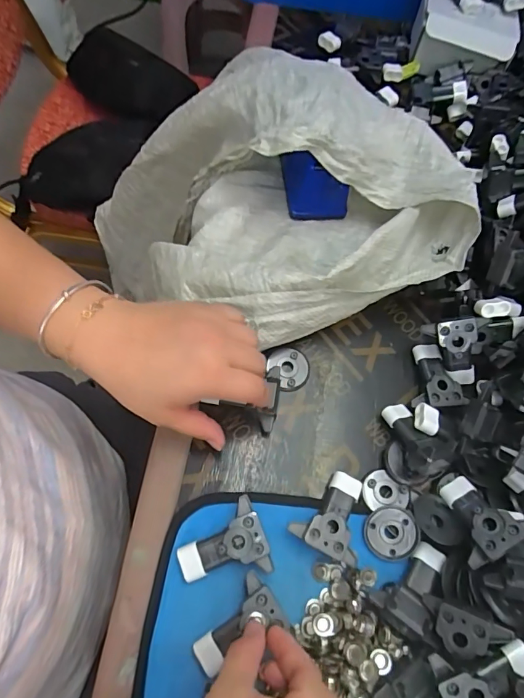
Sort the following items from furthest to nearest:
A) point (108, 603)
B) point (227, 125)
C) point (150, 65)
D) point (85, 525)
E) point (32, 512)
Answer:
point (150, 65) > point (227, 125) > point (108, 603) > point (85, 525) > point (32, 512)

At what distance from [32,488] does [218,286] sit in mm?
211

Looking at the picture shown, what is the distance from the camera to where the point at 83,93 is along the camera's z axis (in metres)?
0.915

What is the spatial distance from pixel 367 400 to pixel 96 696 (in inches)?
11.79

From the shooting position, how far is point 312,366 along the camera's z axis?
0.400 metres

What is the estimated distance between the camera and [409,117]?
43.6cm

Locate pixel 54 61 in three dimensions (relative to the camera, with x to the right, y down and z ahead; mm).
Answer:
(-433, -605, 967)

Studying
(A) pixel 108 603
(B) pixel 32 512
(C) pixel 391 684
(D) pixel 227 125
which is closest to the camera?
(C) pixel 391 684

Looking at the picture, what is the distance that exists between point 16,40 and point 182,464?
91.3cm

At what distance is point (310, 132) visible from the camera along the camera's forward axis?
378mm

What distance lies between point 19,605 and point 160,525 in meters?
0.100

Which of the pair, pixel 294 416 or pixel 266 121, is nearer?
pixel 294 416

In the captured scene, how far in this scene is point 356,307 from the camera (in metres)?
0.389

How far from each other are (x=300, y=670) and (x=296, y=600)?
0.069m

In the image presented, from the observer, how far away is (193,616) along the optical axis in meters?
0.305

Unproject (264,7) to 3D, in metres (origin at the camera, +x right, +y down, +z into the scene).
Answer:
(0.007, -0.453, 0.594)

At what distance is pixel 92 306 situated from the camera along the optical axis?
28.8cm

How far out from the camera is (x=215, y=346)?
0.949ft

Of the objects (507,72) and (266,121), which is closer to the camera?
(266,121)

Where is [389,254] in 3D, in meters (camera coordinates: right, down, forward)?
(0.123, -0.089, 0.406)

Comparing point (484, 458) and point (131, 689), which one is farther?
point (484, 458)

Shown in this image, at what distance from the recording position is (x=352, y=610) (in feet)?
1.015

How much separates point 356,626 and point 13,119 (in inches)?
59.95
